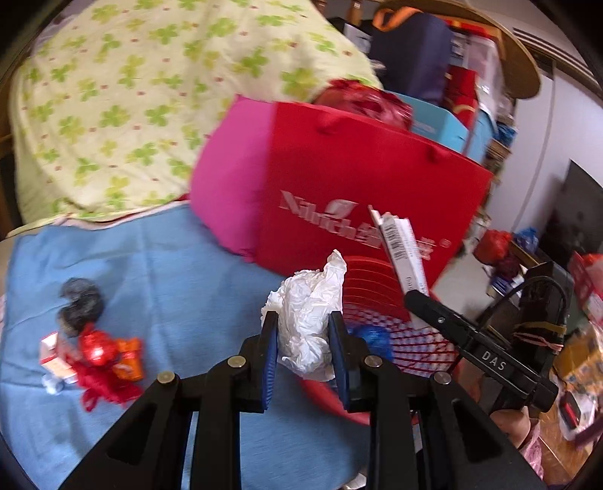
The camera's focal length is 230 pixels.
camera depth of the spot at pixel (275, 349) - 10.3cm.
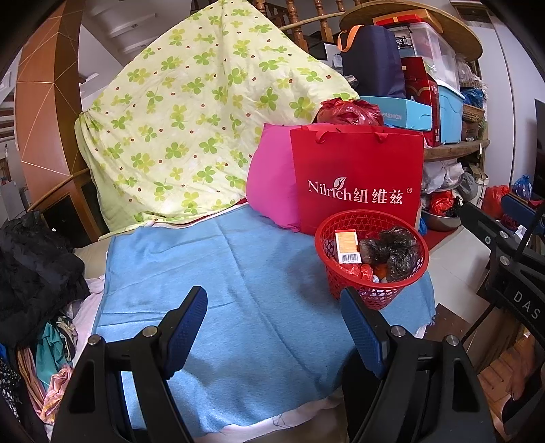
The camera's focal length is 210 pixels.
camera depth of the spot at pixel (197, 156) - 103.1cm.
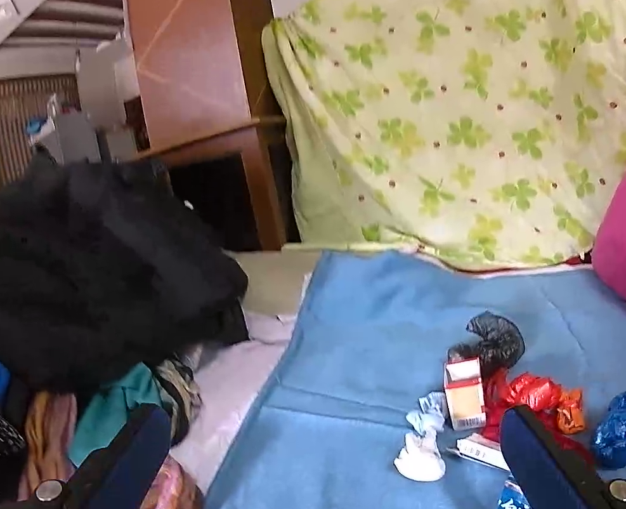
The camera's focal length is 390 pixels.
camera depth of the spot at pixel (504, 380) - 46.3cm.
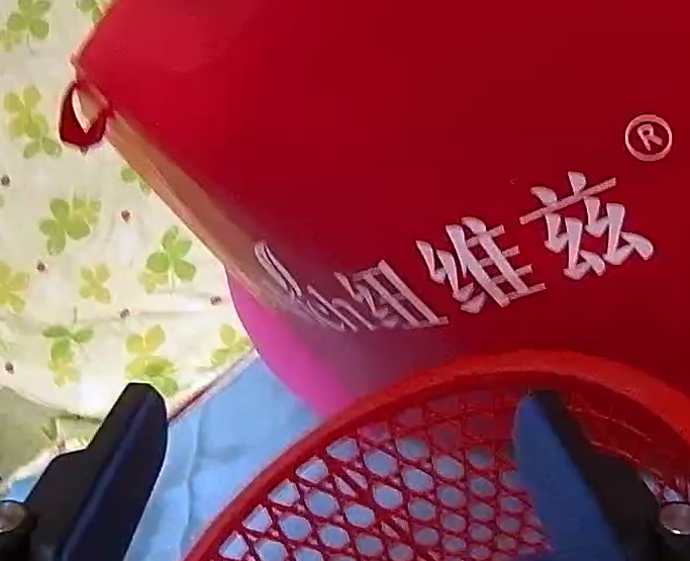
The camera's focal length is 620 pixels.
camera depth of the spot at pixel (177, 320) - 97.9cm.
